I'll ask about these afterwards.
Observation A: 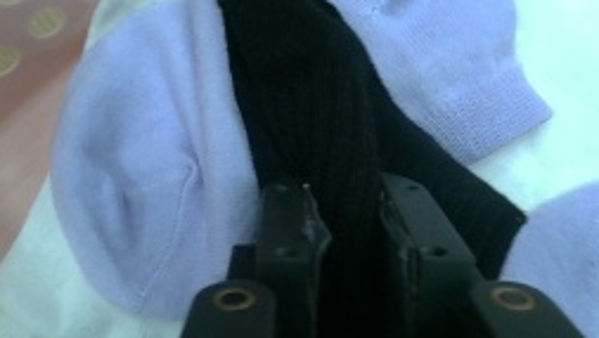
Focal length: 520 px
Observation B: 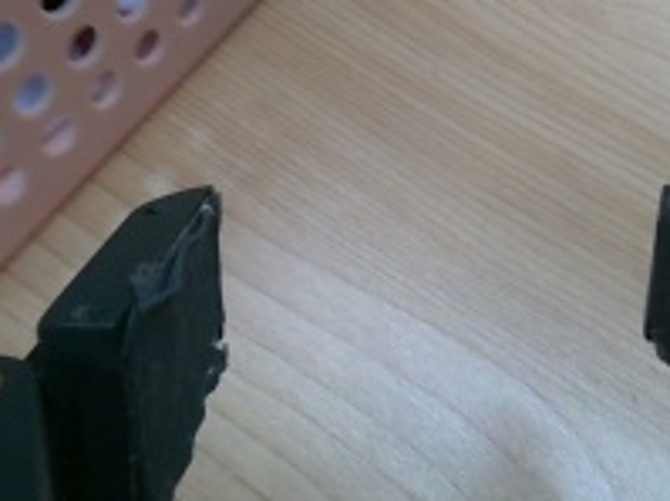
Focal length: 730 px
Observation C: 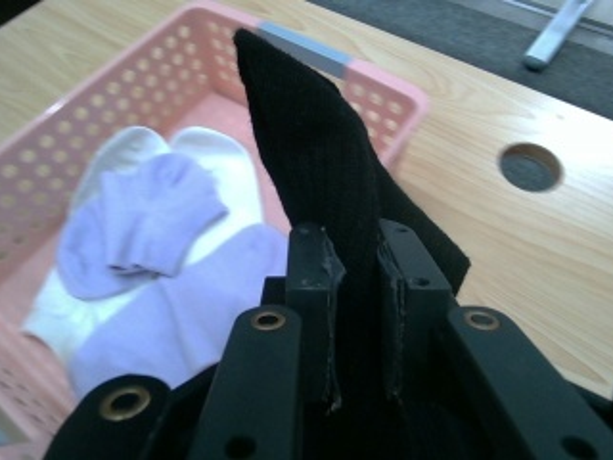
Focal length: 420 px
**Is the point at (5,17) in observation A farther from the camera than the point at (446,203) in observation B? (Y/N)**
N

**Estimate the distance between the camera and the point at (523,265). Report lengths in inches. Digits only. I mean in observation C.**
11.5

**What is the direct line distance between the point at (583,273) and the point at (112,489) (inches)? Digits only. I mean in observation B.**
4.9

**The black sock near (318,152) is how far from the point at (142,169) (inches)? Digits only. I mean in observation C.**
10.5

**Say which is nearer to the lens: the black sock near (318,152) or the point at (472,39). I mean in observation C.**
black sock near (318,152)

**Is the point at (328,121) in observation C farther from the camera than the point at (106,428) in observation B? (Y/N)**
Y

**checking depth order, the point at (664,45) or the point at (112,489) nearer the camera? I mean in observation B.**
point at (112,489)

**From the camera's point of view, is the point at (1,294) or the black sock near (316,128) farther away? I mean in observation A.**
point at (1,294)

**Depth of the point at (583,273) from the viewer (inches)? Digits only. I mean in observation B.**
6.6

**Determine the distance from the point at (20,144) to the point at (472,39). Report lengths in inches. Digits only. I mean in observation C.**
54.4

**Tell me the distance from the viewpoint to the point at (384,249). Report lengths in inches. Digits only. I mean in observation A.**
3.4

